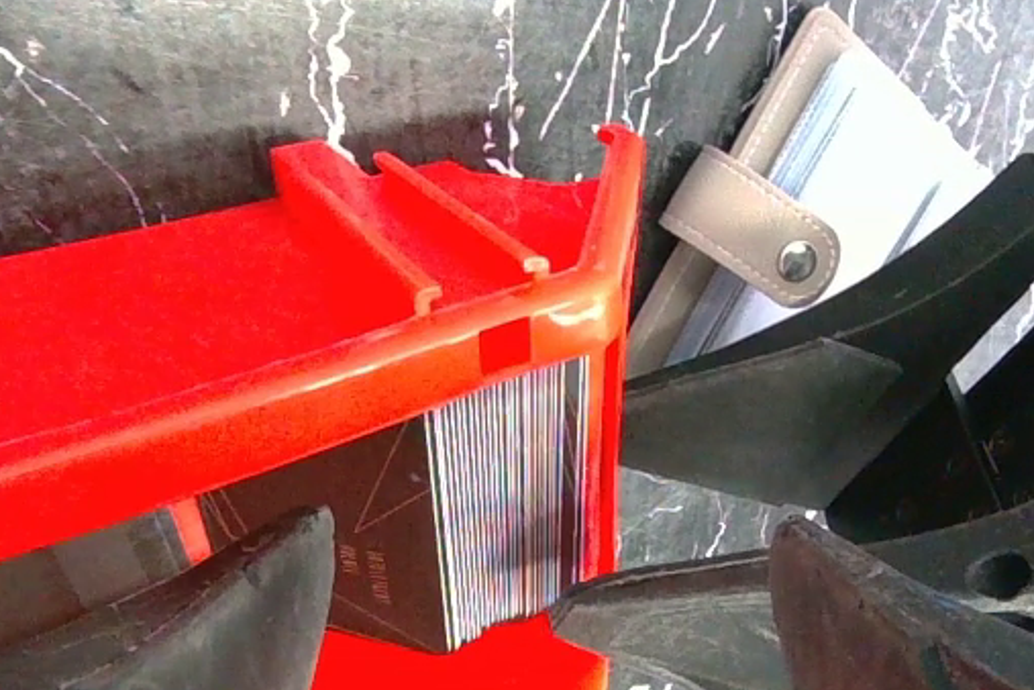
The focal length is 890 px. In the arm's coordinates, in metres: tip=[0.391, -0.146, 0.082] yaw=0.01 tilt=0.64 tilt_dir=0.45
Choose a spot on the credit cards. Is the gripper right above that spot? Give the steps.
Credit cards: at (498, 507)
Spot straight below the gripper: (505, 484)
Offset right in the image ≈ -0.002 m
Offset up in the image ≈ -0.004 m
Image right, in the arm's axes = (cos(yaw), sin(yaw)) = (cos(0.01), sin(0.01)) = (1.000, 0.010)
Image up, in the arm's axes = (-sin(yaw), cos(yaw)) = (-0.010, 1.000)
Move = offset right * image right + offset up * image up = -0.002 * (1.000, 0.010) + (-0.004) * (-0.010, 1.000) = (-0.002, -0.004) m
Goal = tip + move = (0.391, -0.146) + (-0.002, -0.004) = (0.389, -0.150) m
Length of the move = sqrt((-0.002)^2 + (-0.004)^2) = 0.004 m
Lined up (within 0.02 m)? 0.004 < 0.02, so yes
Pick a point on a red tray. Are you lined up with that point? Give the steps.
Red tray: at (21, 354)
Spot straight below the gripper: (505, 484)
Offset right in the image ≈ -0.065 m
Offset up in the image ≈ 0.043 m
Image right, in the arm's axes = (cos(yaw), sin(yaw)) = (cos(0.01), sin(0.01)) = (1.000, 0.010)
Image up, in the arm's axes = (-sin(yaw), cos(yaw)) = (-0.010, 1.000)
Move = offset right * image right + offset up * image up = -0.065 * (1.000, 0.010) + 0.043 * (-0.010, 1.000) = (-0.065, 0.042) m
Goal = tip + move = (0.391, -0.146) + (-0.065, 0.042) = (0.326, -0.104) m
Length of the move = sqrt((-0.065)^2 + 0.042^2) = 0.077 m
Lined up (within 0.02 m)? 0.077 >= 0.02, so no
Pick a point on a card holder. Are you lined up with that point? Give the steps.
Card holder: at (743, 221)
Spot straight below the gripper: (505, 484)
Offset right in the image ≈ 0.080 m
Offset up in the image ≈ 0.022 m
Image right, in the arm's axes = (cos(yaw), sin(yaw)) = (cos(0.01), sin(0.01)) = (1.000, 0.010)
Image up, in the arm's axes = (-sin(yaw), cos(yaw)) = (-0.010, 1.000)
Move = offset right * image right + offset up * image up = 0.080 * (1.000, 0.010) + 0.022 * (-0.010, 1.000) = (0.080, 0.023) m
Goal = tip + move = (0.391, -0.146) + (0.080, 0.023) = (0.471, -0.123) m
Length of the move = sqrt(0.080^2 + 0.023^2) = 0.083 m
Lined up (within 0.02 m)? 0.083 >= 0.02, so no
